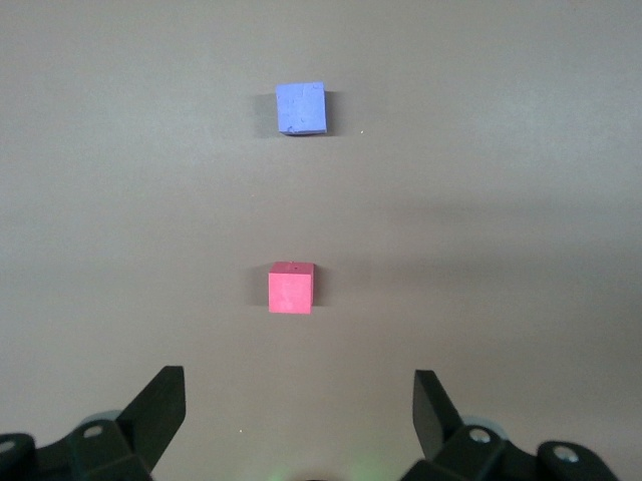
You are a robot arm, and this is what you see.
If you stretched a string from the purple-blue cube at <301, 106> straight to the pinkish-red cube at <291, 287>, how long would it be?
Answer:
9.5 inches.
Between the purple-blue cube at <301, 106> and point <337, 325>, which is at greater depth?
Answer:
Point <337, 325>.
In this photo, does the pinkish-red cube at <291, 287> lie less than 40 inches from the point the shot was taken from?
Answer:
Yes.
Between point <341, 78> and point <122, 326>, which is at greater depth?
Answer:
Point <122, 326>.
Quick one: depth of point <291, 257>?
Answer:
23.6 inches.
